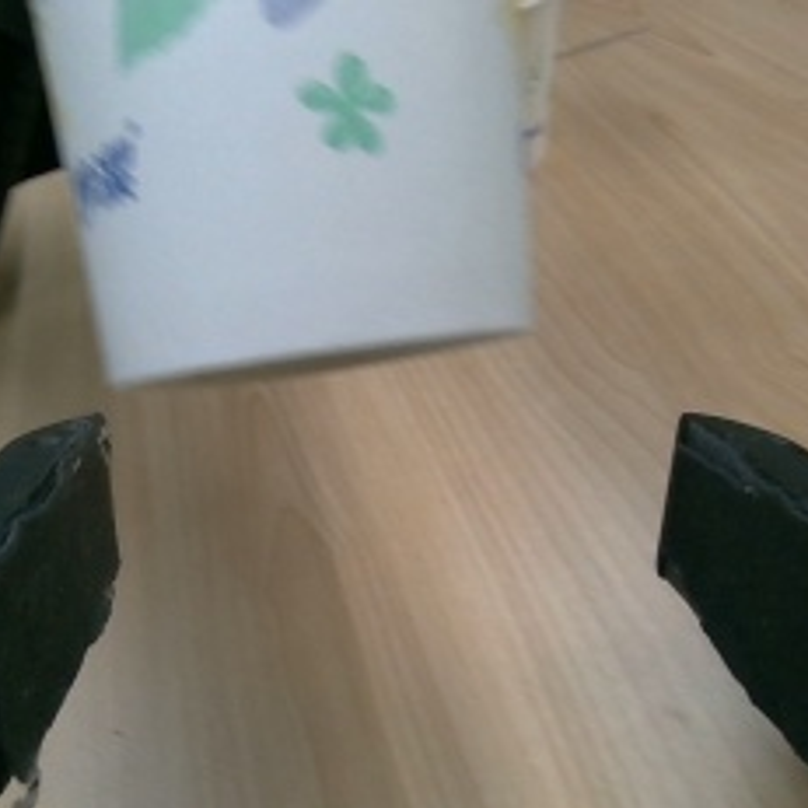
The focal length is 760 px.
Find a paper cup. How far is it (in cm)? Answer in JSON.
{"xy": [288, 131], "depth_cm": 7.6}
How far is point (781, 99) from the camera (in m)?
0.353
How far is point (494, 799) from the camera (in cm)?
18.4
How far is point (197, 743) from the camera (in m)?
0.210
